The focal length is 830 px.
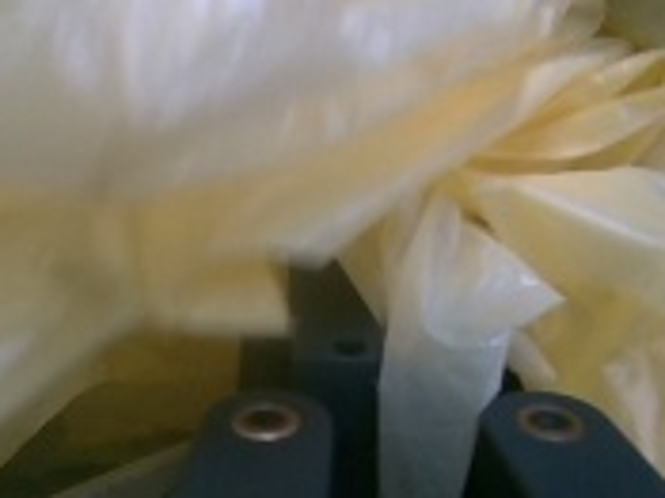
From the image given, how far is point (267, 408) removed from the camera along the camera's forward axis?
7.6 cm

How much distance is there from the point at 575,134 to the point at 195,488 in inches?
2.94

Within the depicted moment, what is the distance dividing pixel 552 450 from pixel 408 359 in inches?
0.70

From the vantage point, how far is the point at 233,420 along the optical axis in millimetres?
75

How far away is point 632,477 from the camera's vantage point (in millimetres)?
68

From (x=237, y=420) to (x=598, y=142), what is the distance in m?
0.066

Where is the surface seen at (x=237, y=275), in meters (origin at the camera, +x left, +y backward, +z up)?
(0.011, -0.095, -0.003)

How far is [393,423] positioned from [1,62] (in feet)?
0.179

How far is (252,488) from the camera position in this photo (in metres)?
0.066

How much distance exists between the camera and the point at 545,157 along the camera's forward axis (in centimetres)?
11.2

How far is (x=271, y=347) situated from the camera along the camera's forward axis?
3.65 inches

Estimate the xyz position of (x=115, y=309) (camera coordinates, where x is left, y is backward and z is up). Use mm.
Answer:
(26, -96, -7)

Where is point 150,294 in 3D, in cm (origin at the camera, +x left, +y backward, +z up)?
(2.2, -9.6, -0.5)

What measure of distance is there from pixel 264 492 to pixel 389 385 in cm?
2.2

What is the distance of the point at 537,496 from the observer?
0.066 meters

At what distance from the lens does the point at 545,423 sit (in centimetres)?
7.7

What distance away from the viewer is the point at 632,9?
0.124 meters
